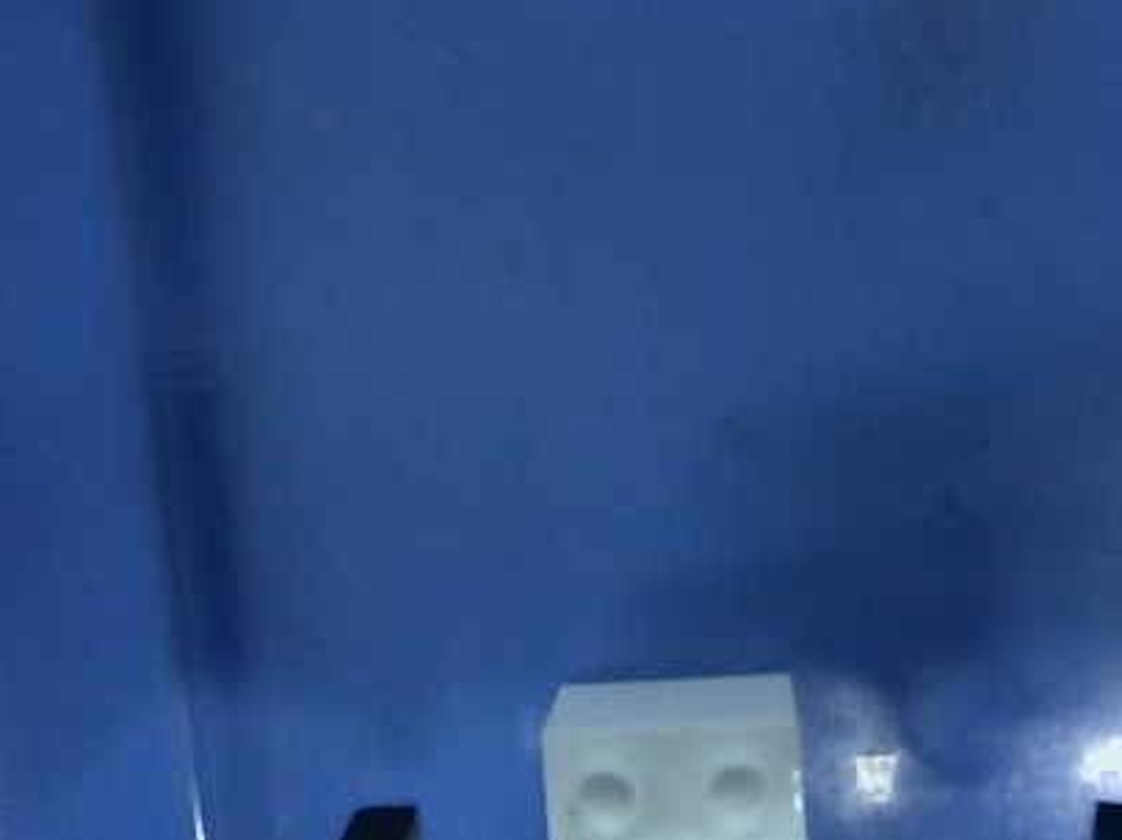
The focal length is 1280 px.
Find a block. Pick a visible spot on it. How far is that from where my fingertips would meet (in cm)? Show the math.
Where the fingertips would meet: at (764, 838), depth ~ 16.0 cm
Block: at (672, 775), depth ~ 15.6 cm
Forward = object depth - fingertip depth = 15.6 - 16.0 = -0.4 cm
Right of the fingertips ~ -1.1 cm
Down from the fingertips ~ -0.9 cm
Straight-line distance = sqrt(forward**2 + right**2 + down**2) = sqrt((-0.4)**2 + (-1.1)**2 + (-0.9)**2) = 1.5 cm
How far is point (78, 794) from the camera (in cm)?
16.3
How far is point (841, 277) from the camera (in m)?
0.17
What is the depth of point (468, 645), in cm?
17.7
